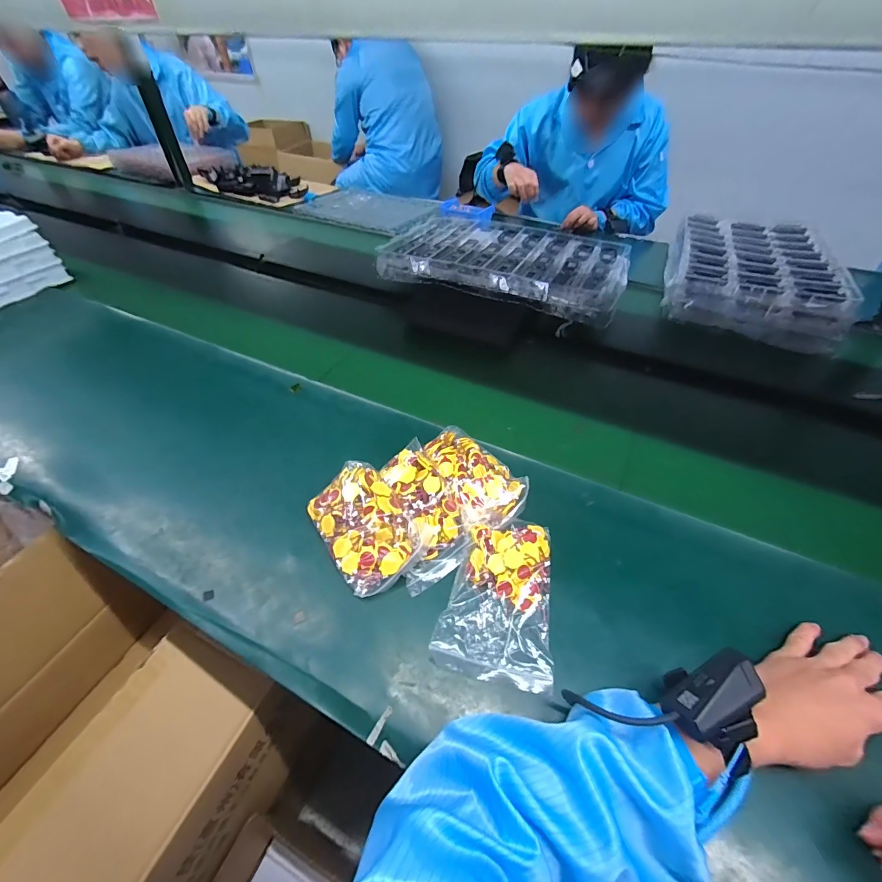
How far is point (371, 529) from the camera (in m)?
0.432
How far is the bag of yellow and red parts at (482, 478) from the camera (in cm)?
52.1
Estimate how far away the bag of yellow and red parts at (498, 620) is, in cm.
42.0
